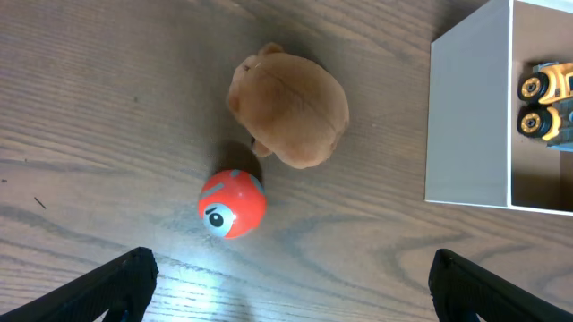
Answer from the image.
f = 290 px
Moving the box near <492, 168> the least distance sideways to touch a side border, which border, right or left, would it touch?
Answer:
right
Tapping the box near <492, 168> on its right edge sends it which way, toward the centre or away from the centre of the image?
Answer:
toward the centre
